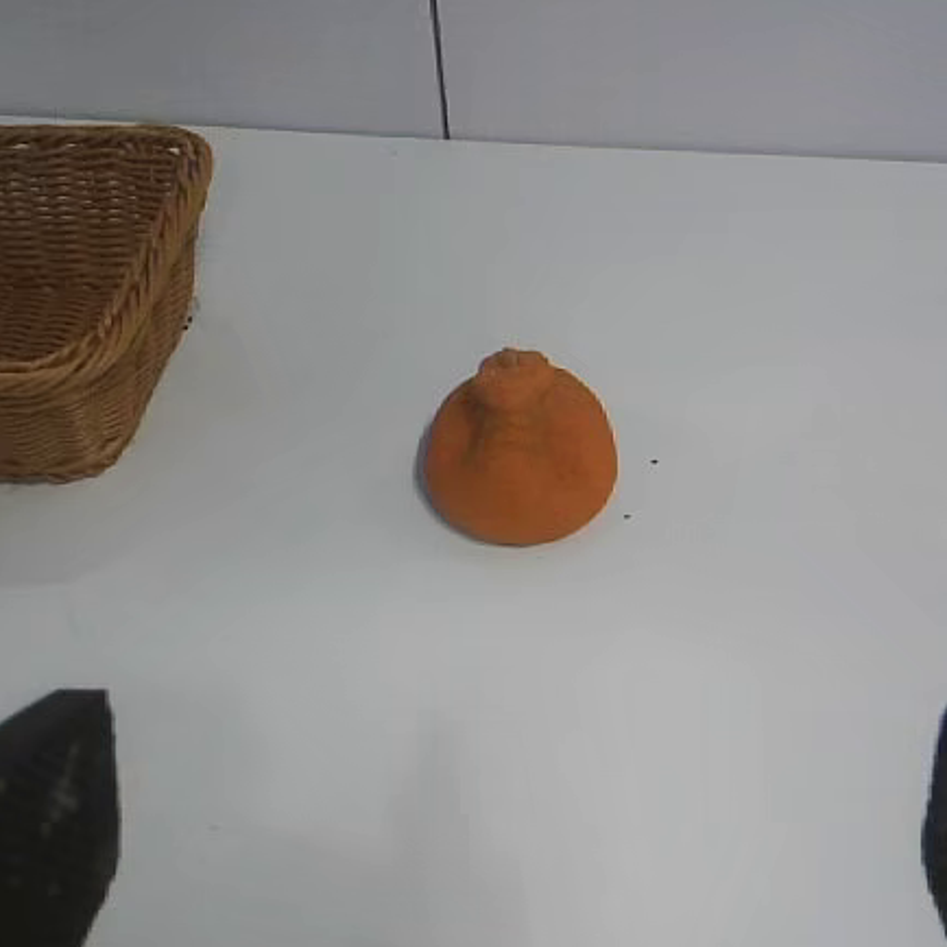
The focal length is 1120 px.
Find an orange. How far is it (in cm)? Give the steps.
Location: (520, 452)
Edge pixels: (451, 527), (588, 389)
Apparent size = √((588 − 451)² + (527 − 389)²) = 194 px
Real size ≈ 8.3 cm
Depth = focal length × real size / apparent size = 1120 × 8.3 / 194 = 47.9 cm
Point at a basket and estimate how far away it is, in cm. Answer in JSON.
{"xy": [7, 402], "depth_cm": 43.2}
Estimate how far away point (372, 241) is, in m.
0.623
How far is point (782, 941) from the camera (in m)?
0.348
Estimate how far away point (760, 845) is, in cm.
37.0
